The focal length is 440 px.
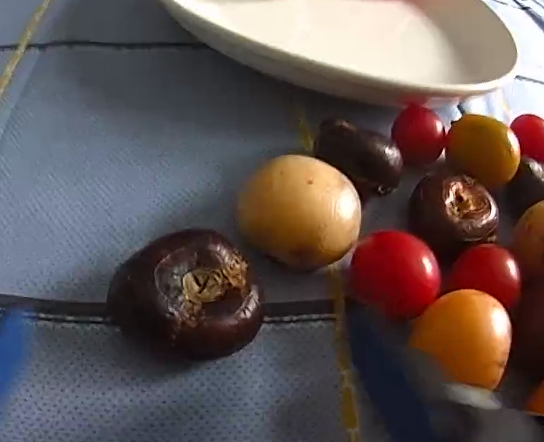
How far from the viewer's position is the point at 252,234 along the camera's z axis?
0.151 meters

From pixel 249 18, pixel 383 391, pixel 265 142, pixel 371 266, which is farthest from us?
pixel 249 18

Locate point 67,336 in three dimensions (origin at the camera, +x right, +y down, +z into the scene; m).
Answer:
(-0.065, 0.039, 0.127)

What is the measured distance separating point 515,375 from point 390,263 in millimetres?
75

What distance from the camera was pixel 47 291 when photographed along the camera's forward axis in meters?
0.135

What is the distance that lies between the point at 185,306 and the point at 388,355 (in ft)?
0.191

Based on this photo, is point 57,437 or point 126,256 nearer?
point 57,437

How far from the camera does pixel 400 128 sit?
0.193m

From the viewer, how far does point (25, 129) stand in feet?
0.580

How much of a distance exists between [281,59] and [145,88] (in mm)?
74

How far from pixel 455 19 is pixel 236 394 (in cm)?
30.8

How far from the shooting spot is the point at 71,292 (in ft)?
0.449

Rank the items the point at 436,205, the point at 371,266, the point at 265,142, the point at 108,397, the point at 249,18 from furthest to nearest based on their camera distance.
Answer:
the point at 249,18
the point at 265,142
the point at 436,205
the point at 371,266
the point at 108,397

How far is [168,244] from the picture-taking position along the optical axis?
12.9 cm

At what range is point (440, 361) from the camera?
0.115 meters

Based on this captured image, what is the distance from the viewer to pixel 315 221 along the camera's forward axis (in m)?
0.143

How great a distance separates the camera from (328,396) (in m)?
0.133

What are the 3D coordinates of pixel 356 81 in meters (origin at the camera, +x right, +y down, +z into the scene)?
(0.038, -0.059, 0.179)

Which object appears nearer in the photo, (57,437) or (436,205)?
(57,437)

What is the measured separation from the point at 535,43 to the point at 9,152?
17.98 inches

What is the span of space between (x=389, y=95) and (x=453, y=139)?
3.6 cm

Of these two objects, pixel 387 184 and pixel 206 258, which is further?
pixel 387 184

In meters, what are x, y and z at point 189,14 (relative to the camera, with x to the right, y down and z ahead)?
(-0.037, -0.098, 0.188)
